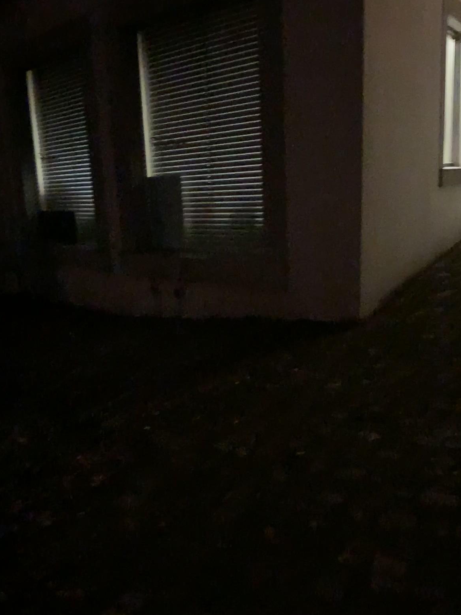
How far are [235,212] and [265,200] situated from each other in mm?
474

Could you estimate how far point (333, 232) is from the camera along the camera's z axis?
12.5 ft

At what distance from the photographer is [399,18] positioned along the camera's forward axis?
13.4 feet

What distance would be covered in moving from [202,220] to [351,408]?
258cm

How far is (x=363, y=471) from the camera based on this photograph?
223 centimetres

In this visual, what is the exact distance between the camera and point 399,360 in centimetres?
316

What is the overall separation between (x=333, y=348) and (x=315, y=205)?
94 cm

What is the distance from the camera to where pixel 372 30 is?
3.74m

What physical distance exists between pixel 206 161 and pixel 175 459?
9.42ft

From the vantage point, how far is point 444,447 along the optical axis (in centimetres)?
232

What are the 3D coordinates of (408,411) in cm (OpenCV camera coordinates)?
(74, 43, 265)

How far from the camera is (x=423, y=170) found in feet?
15.6

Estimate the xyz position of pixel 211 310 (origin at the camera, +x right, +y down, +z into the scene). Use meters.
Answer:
(-0.13, 0.02, 4.53)

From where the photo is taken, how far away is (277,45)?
383 cm

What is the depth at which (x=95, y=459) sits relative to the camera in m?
2.57

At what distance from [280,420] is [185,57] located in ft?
10.3

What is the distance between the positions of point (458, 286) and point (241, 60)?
6.99 ft

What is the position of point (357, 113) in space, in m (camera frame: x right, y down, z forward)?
(0.72, -1.09, 3.60)
